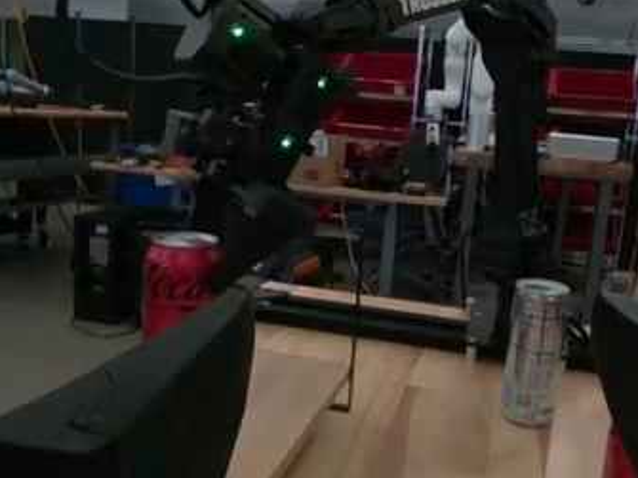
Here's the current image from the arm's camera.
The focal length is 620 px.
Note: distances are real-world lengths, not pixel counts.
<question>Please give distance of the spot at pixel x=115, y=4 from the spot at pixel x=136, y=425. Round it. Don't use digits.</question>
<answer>Five hundred thirty-seven centimetres.</answer>
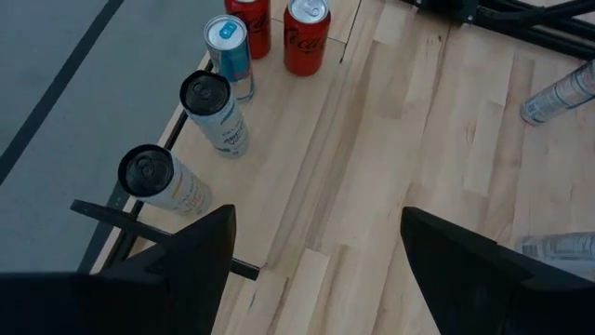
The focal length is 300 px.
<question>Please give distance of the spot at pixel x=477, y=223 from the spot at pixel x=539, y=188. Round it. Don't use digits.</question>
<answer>Fourteen centimetres.</answer>
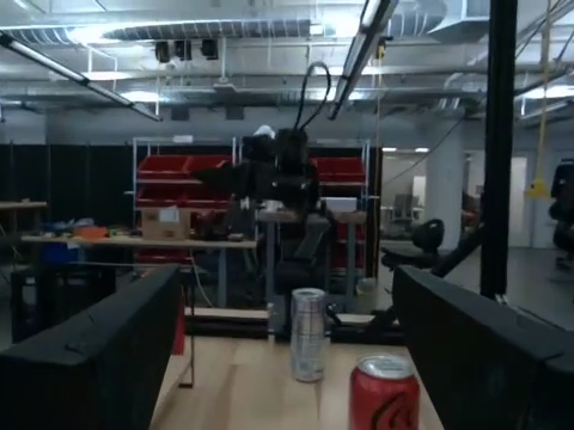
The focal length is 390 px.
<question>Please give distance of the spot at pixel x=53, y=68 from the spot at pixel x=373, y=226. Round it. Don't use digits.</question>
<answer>Three hundred eighty-three centimetres.</answer>
